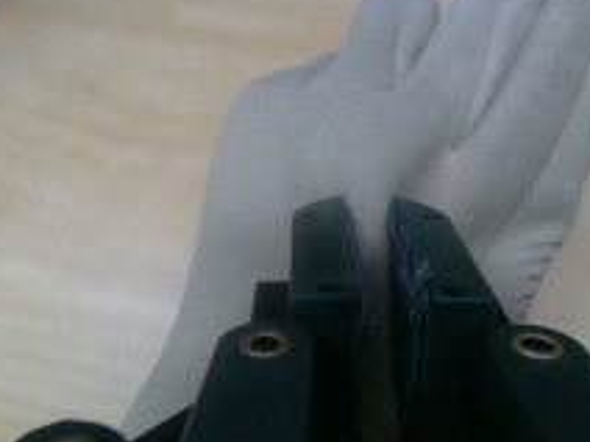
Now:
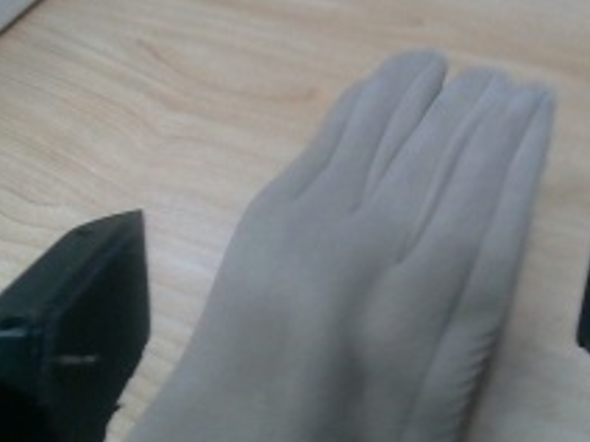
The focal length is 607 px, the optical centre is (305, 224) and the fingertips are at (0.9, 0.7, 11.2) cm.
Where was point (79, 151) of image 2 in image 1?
[19, 198]
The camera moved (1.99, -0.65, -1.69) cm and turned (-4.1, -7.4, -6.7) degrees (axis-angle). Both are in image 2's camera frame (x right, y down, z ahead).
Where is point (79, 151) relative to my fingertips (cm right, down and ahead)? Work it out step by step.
Same point in image 1: (19, 198)
Lens distortion: small
With the camera's turn undone = (19, 198) rotated by (4.1, 7.4, 6.7) degrees = (115, 129)
Disparity in x = 115 - 79 = 36 px
Pixels from centre = 115 - 305 = -190 px
Depth = (focal length * move right - pixels from centre * move ahead) / disparity = (607 * 1.99 - (-190) * (-1.69)) / 36 = (1207.93 - 321.1) / 36 = 886.83 / 36 = 24.6 cm
Right of the camera = (x - centre x) * depth / focal length = (79 - 305) * 24.6 / 607 = -9.2 cm
Down from the camera = (y - centre y) * depth / focal length = (151 - 224) * 24.6 / 607 = -3.0 cm
From the fingertips = (right, down, depth) - fingertips = (-9.2, -3.0, 24.6) - (0.9, 0.7, 11.2) = (-10.1, -3.7, 13.4) cm
Between the fingers? no
